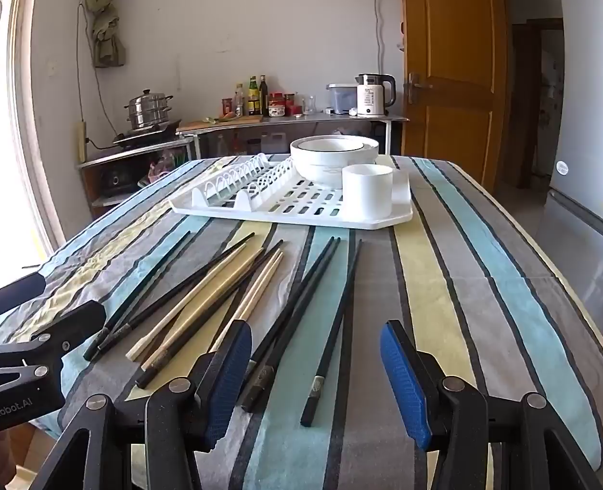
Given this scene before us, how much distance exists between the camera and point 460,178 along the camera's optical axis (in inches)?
22.51

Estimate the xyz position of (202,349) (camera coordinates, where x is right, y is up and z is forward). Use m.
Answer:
(-0.080, -0.083, 0.219)

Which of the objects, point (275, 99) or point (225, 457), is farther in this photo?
point (275, 99)

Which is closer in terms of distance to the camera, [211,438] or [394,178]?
[211,438]

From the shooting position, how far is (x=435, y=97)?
143.8 cm

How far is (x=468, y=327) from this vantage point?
0.221 m

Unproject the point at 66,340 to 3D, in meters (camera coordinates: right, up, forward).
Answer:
(-0.121, -0.047, 0.111)

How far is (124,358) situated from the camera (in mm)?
206

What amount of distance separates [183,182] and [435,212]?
0.529m

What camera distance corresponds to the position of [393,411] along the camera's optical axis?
164 millimetres

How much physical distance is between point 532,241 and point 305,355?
14.46 inches

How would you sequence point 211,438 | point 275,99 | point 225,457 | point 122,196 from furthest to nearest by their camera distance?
point 275,99 → point 122,196 → point 225,457 → point 211,438

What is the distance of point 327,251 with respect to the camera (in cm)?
33.6

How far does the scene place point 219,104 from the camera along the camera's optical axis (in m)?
1.688

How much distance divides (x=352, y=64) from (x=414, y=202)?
1.608 metres

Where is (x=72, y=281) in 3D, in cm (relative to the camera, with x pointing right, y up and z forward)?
(-30.5, -4.6, 30.5)

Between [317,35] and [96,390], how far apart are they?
198.7cm

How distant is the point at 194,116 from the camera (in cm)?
170.2

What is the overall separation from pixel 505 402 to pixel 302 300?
0.687ft

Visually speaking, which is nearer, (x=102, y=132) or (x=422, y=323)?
(x=422, y=323)

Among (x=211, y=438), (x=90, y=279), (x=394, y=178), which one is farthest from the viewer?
(x=394, y=178)

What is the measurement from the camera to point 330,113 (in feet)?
5.418

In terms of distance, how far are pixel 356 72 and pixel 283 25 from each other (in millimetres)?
567
